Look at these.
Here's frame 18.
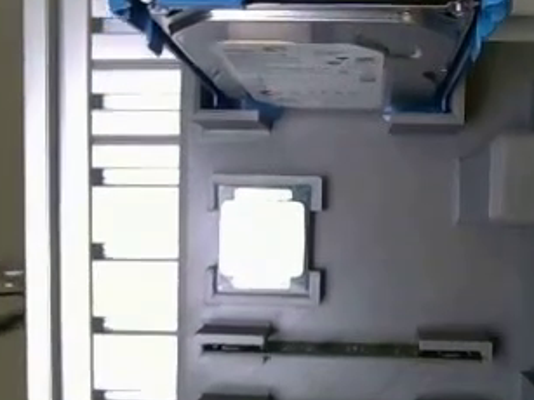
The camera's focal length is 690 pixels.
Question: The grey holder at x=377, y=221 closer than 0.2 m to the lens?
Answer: No

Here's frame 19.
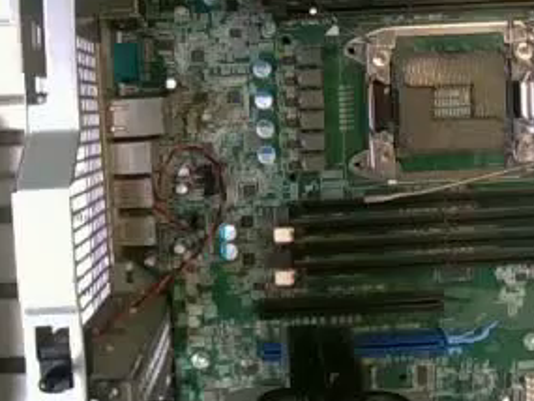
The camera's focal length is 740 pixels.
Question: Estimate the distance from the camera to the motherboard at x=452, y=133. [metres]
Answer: 0.36 m

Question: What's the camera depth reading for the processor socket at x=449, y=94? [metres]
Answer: 0.36 m

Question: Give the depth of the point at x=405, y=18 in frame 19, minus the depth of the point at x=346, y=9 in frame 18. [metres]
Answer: 0.15 m

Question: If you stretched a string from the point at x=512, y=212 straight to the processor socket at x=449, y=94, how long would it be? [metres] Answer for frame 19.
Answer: 0.07 m

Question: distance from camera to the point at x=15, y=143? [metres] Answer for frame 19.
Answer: 0.38 m

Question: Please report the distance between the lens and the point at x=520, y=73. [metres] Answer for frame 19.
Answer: 0.35 m

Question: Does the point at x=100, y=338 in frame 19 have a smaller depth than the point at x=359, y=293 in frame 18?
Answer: Yes

